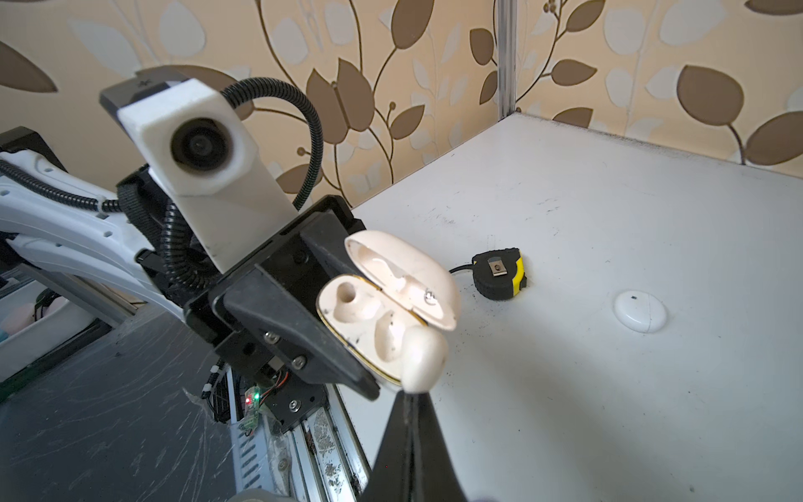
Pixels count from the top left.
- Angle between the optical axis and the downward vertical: 48 degrees
